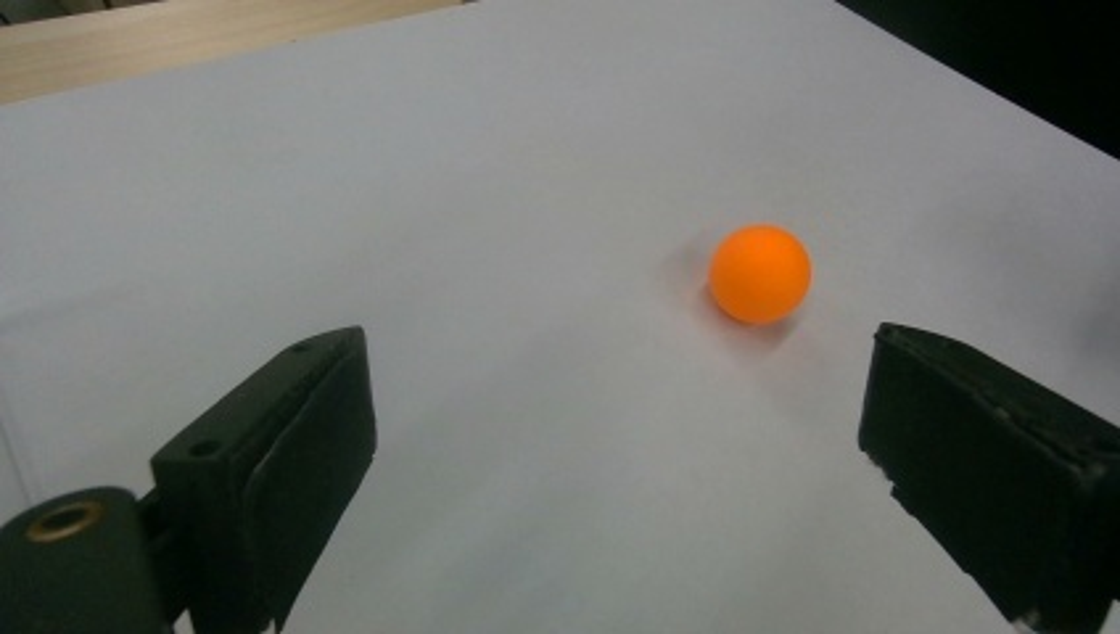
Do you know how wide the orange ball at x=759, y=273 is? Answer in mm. 38 mm
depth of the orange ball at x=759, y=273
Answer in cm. 22.0 cm
